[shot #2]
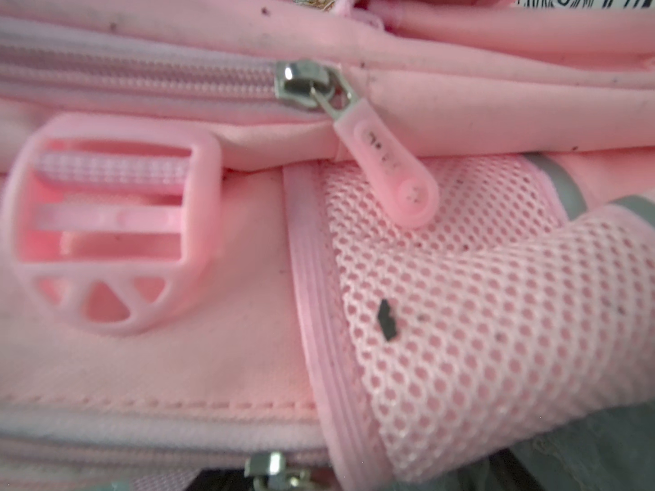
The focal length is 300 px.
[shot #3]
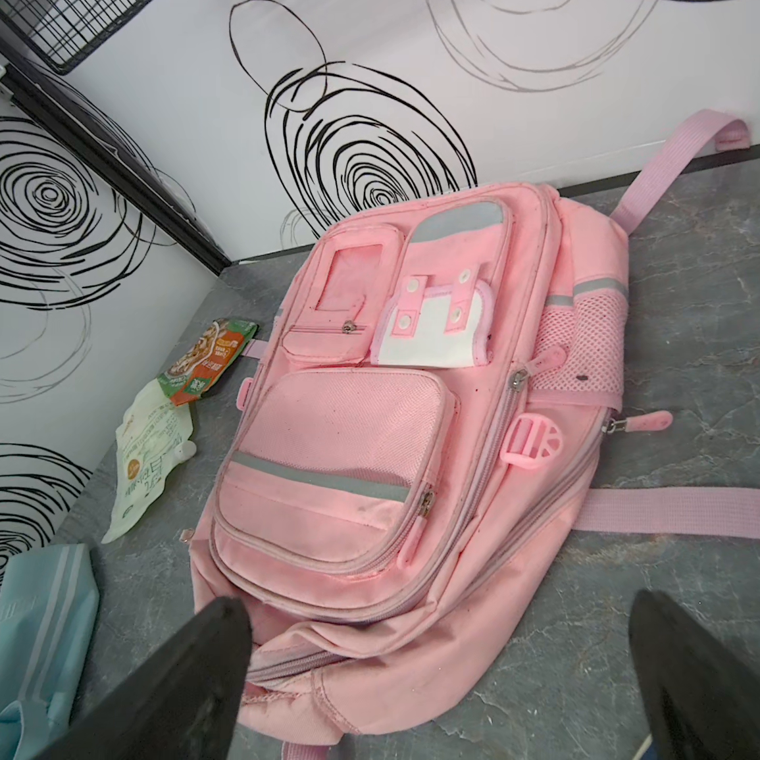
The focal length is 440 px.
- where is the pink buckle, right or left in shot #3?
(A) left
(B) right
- (B)
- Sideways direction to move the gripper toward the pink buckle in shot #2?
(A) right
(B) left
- (B)
